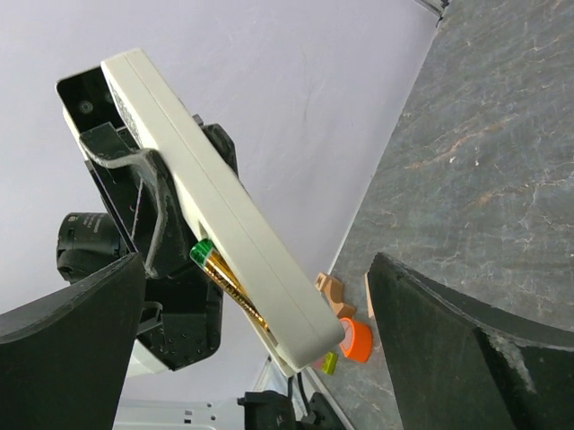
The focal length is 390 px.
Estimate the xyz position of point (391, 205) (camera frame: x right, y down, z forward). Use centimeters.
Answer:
(16.6, -1.5, 63.5)

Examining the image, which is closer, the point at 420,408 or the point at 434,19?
the point at 420,408

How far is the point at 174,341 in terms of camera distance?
0.320 metres

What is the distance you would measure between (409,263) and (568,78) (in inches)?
10.86

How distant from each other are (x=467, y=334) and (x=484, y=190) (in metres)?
0.446

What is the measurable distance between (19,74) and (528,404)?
752 millimetres

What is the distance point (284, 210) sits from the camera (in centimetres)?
76.4

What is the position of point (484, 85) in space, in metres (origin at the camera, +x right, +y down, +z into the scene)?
(0.271, -0.179, 0.551)

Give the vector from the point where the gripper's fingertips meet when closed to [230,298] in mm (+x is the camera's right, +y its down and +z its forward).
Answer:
(-103, 149, 617)

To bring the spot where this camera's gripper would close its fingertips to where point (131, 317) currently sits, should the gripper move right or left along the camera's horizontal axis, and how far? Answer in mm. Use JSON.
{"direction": "left", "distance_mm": 41}

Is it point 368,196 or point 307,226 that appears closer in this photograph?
point 368,196

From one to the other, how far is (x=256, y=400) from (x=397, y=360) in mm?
400

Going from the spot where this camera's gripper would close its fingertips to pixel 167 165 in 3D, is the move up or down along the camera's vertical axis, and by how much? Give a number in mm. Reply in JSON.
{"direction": "up", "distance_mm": 35}

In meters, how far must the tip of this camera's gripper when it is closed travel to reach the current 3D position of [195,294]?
0.186

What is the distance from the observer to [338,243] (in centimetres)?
81.2

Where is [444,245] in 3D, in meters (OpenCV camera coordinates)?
(0.197, 0.038, 0.501)

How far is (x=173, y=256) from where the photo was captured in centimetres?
18.7

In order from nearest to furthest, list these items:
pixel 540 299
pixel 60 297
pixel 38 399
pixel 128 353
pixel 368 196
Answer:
pixel 38 399, pixel 60 297, pixel 128 353, pixel 540 299, pixel 368 196

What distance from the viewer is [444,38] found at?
69.1cm

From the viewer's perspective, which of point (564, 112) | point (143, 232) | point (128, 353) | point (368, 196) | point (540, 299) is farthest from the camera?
point (368, 196)

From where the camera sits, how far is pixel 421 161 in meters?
0.610

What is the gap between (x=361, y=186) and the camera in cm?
79.2

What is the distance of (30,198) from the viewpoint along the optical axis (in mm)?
623

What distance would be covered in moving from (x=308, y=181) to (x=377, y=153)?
145 mm

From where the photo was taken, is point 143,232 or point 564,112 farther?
point 564,112

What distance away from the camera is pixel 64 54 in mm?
607

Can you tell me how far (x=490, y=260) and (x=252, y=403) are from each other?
1.045 feet
